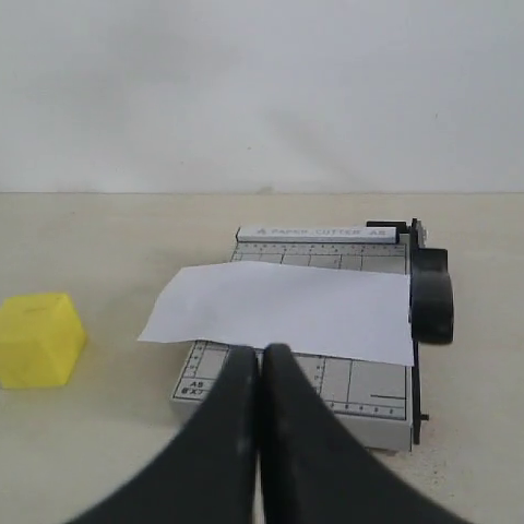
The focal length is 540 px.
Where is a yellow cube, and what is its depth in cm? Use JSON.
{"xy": [32, 341], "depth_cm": 45.5}
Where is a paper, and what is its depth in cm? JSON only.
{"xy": [347, 313], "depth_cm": 45.0}
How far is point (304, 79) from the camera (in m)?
0.610
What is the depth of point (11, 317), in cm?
48.3
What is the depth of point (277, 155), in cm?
68.0
